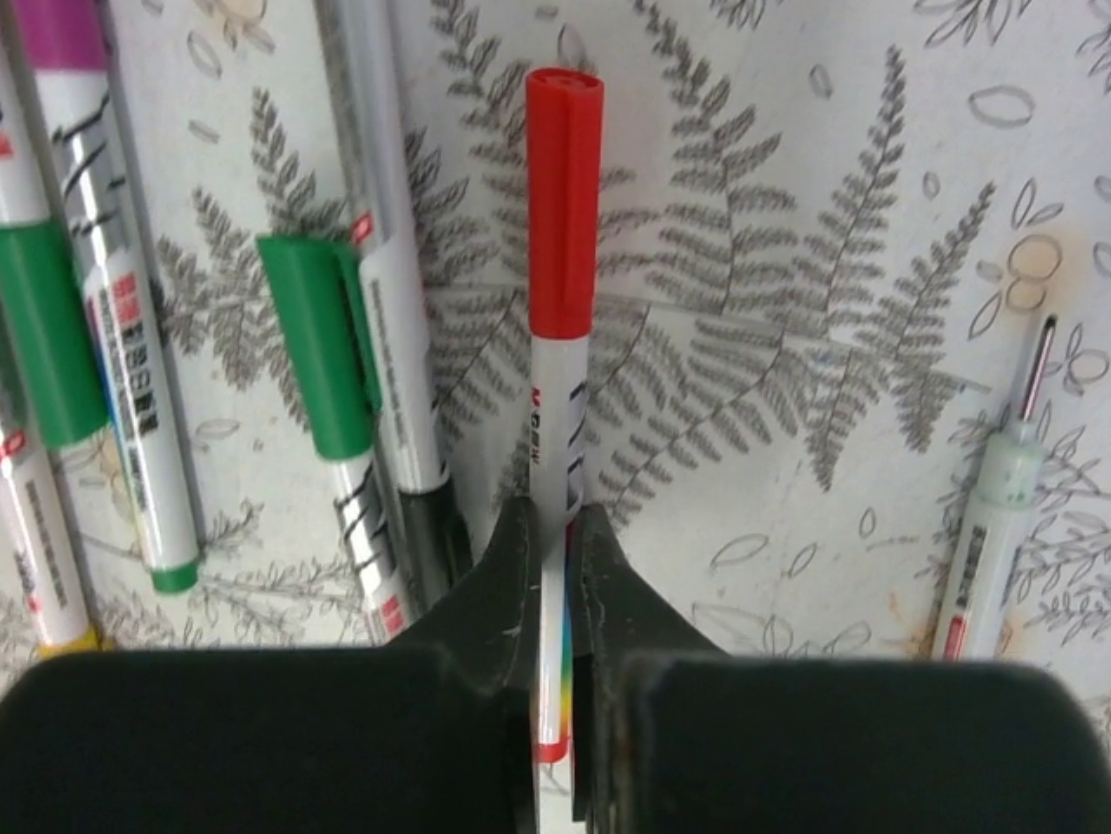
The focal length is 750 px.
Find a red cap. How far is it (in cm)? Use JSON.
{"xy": [565, 94], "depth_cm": 10.9}
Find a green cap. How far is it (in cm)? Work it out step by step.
Position in the image: (309, 264)
Opposite edges: (302, 238), (362, 452)
Size in pixels = sqrt((362 - 302)**2 + (452 - 238)**2) = 222 px
Real size ~ 4.0 cm
Distance = focal length * real size / size in pixels = 750 * 4.0 / 222 = 13.5 cm
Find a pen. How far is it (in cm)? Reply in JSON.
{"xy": [150, 421], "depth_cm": 14.1}
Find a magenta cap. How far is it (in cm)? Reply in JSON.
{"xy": [63, 42], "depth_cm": 11.4}
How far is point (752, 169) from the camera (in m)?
0.126
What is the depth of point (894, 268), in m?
0.131
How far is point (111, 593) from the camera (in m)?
0.169
